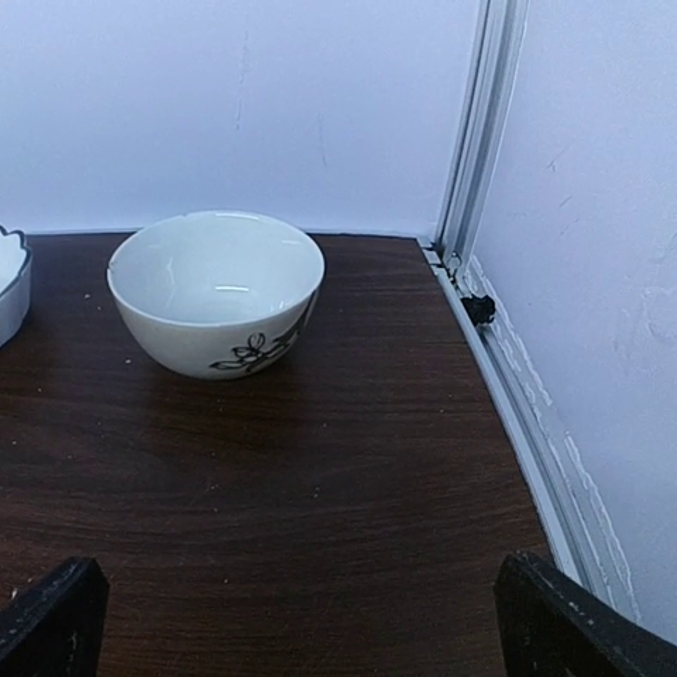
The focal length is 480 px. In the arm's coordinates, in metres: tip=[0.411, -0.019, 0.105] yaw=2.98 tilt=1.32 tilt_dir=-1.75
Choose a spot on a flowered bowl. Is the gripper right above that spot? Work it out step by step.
Flowered bowl: at (215, 289)
Spot straight below the gripper: (290, 675)
Gap right in the image ≈ -0.049 m
Gap up in the image ≈ 0.214 m
Image right, in the arm's axes = (cos(yaw), sin(yaw)) = (cos(2.98), sin(2.98)) = (-0.987, 0.161)
Image up, in the arm's axes = (-sin(yaw), cos(yaw)) = (-0.161, -0.987)
Move = gap right · image right + gap up · image up = -0.049 · (-0.987, 0.161) + 0.214 · (-0.161, -0.987) = (0.014, -0.219) m
Goal = tip + move = (0.411, -0.019) + (0.014, -0.219) = (0.425, -0.238) m
Distance to move = √(0.014² + (-0.219)²) = 0.219 m
Lined up (within 0.02 m)? 0.219 ≥ 0.02, so no
